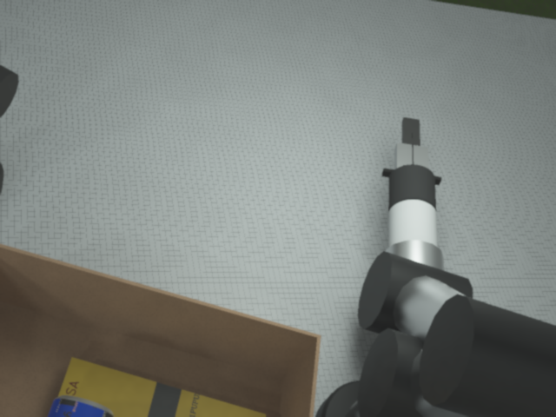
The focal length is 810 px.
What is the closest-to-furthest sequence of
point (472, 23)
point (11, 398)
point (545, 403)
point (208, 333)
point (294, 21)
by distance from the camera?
point (545, 403) → point (11, 398) → point (208, 333) → point (294, 21) → point (472, 23)

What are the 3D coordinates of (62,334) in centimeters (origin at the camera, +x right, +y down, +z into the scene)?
(-25.5, 14.9, 96.1)

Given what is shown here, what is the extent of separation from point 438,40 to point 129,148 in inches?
27.53

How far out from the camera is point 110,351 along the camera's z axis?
97.0cm

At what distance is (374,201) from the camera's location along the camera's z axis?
49.63 inches

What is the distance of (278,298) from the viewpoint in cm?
109.7

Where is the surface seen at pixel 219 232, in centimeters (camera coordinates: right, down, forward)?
(-8.1, 3.3, 112.8)

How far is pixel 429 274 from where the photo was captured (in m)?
1.016

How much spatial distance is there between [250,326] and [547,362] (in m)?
0.352

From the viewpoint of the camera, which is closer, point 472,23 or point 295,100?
point 295,100

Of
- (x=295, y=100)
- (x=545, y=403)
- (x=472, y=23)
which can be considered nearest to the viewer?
(x=545, y=403)

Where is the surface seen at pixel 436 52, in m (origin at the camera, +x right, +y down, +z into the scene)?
(0.300, -0.295, 1.539)

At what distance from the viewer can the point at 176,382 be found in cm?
97.5

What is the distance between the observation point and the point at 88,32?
4.148 ft

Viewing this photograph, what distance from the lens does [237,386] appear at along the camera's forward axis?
99.9cm

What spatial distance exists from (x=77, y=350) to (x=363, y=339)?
38.2cm

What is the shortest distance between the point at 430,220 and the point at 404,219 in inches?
1.41

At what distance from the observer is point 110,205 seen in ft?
3.587

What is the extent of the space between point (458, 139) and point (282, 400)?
2.058ft

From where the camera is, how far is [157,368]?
0.977 meters

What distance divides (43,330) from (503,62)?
1.052 metres

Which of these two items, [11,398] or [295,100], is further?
[295,100]

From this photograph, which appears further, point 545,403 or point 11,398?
point 11,398
